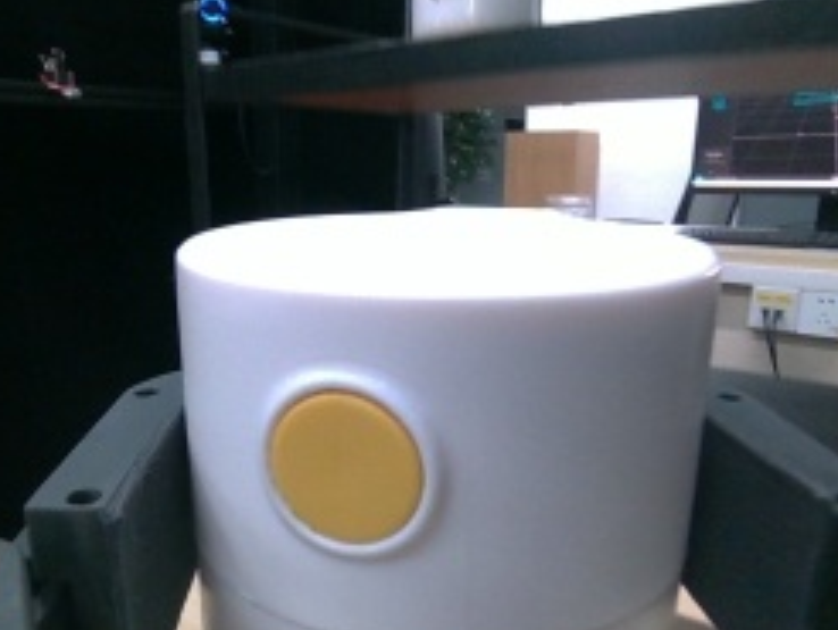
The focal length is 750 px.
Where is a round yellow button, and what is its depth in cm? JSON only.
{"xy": [345, 464], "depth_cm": 6.7}
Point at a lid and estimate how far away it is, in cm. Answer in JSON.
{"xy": [444, 461], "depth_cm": 6.6}
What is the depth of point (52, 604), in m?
0.07
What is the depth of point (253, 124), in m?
1.69
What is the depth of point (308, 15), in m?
1.63
